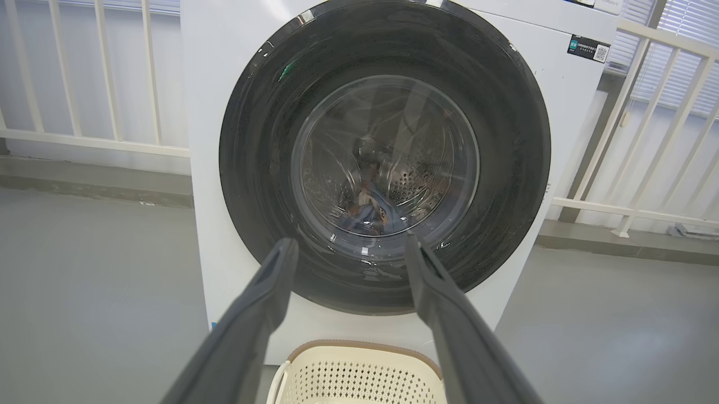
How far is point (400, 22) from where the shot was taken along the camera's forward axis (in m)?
0.325

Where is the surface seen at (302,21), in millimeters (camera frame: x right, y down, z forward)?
(-68, -212, 329)

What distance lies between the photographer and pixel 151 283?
753mm

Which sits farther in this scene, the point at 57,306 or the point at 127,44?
the point at 127,44

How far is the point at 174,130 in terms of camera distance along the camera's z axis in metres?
1.023

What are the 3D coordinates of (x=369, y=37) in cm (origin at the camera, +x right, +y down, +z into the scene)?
(1.3, -19.6, 33.8)

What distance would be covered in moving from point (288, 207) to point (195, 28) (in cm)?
26.5

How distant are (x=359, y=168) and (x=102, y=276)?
0.822 meters

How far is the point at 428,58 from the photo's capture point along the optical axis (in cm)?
34.8

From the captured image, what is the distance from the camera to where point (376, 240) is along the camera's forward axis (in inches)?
19.14

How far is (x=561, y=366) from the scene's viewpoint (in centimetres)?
67.2

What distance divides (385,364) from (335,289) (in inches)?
7.79

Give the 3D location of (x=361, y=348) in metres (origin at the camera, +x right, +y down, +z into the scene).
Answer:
(0.005, 0.287, 0.511)

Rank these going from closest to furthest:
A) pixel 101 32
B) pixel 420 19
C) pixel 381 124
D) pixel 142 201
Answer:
pixel 420 19
pixel 381 124
pixel 101 32
pixel 142 201

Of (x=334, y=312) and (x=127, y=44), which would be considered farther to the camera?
(x=127, y=44)

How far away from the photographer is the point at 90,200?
1.077 metres

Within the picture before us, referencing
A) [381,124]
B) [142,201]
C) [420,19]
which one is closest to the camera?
[420,19]

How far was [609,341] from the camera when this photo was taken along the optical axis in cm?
77.3

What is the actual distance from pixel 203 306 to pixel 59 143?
3.149 feet

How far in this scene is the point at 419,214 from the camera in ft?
1.571

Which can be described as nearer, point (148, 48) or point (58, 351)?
point (58, 351)

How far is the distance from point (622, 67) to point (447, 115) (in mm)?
1025

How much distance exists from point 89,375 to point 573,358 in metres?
1.124
